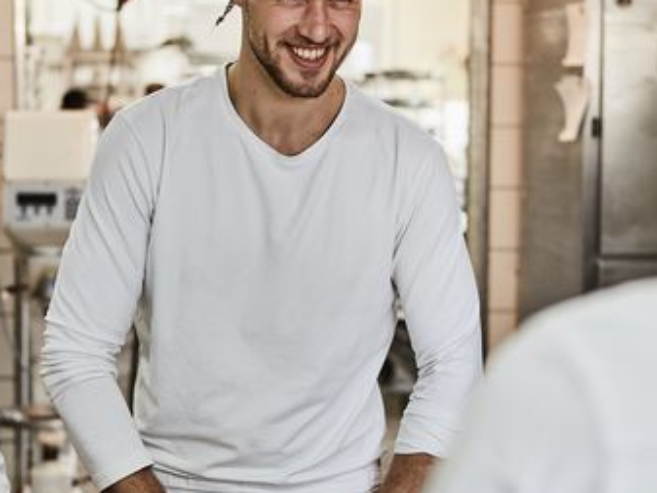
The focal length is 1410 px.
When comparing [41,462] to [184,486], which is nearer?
[184,486]

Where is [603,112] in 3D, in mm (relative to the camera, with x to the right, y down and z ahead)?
(855, -418, 4351)

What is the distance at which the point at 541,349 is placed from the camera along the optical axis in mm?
796

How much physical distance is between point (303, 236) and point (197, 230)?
0.50 feet

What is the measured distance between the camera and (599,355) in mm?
779

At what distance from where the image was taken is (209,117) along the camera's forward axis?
2.08 m

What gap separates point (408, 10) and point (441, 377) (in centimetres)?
592

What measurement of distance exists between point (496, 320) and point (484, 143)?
0.69m

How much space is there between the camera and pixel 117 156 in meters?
2.05

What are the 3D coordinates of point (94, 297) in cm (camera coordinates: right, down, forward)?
(-33, 7, 202)

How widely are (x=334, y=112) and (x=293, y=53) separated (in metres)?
0.15

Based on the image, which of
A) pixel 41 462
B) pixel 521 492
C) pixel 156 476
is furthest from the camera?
pixel 41 462

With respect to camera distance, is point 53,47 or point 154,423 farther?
point 53,47

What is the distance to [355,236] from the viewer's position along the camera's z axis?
2072 millimetres

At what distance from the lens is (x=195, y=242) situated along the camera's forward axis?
205cm

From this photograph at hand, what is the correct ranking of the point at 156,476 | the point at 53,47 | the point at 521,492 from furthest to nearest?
the point at 53,47, the point at 156,476, the point at 521,492

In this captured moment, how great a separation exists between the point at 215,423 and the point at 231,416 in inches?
1.0

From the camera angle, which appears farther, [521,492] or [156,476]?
[156,476]

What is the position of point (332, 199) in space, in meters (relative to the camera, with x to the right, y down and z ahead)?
(0.01, -0.07, 2.07)

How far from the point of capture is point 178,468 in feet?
6.71

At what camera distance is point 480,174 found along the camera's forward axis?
17.6 ft

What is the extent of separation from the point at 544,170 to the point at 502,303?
0.69 meters

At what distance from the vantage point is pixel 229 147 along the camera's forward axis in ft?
6.77
